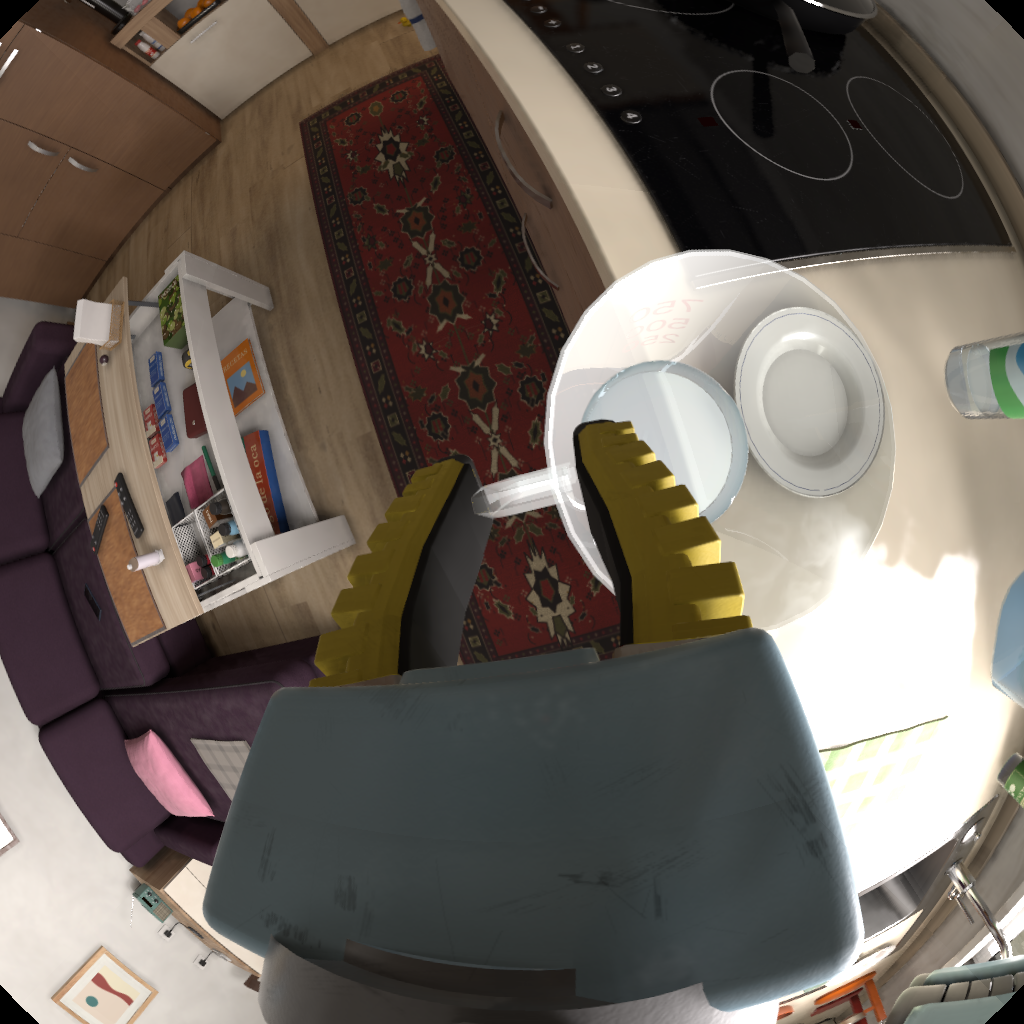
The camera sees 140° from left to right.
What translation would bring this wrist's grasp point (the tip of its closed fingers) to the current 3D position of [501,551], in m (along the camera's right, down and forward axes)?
(-0.037, 0.126, 1.097)

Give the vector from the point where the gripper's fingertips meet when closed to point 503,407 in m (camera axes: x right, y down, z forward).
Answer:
(-0.030, -0.289, 1.035)

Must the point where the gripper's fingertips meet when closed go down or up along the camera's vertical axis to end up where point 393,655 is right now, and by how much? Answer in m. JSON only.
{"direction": "down", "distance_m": 0.038}

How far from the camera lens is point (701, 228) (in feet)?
0.80

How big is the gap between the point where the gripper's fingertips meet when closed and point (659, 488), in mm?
53

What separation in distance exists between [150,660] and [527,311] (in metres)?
1.84

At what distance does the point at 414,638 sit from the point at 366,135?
186.2 cm

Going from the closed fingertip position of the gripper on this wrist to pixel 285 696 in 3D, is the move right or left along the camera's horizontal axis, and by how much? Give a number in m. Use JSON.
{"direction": "left", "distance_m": 0.043}

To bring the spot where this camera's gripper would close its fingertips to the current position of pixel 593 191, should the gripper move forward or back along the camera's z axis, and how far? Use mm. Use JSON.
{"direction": "forward", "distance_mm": 115}

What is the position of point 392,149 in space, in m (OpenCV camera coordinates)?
(-0.436, -1.322, 1.085)

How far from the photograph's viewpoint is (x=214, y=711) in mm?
985

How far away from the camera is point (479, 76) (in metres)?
0.44

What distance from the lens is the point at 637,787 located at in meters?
0.04

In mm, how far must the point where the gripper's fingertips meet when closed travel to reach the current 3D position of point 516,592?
1137

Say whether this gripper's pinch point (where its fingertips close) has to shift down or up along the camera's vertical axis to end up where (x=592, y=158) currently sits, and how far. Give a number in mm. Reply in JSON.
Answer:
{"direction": "up", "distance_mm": 275}

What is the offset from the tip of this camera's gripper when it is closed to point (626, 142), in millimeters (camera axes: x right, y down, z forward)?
(87, -289, 98)

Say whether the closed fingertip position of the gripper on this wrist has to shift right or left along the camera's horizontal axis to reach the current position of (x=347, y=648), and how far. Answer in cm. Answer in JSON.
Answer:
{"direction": "left", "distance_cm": 3.9}

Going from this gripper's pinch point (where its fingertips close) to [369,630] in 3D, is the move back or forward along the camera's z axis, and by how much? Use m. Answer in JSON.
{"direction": "back", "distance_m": 0.058}

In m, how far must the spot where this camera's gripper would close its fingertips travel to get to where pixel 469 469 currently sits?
0.02

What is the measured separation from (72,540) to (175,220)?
62.91 inches
